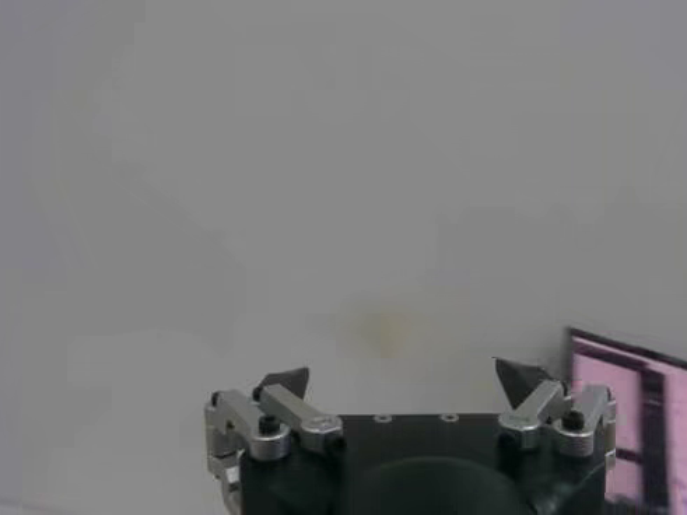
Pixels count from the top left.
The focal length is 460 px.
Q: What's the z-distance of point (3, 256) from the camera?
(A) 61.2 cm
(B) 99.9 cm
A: A
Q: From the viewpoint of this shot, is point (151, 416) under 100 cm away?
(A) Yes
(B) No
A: A
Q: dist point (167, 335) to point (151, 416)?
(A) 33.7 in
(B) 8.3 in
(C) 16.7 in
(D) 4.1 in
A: D
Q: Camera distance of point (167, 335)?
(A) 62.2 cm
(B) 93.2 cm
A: A
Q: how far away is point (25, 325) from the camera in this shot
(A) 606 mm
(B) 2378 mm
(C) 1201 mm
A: A
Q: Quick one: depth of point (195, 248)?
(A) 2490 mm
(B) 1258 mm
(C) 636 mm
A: C
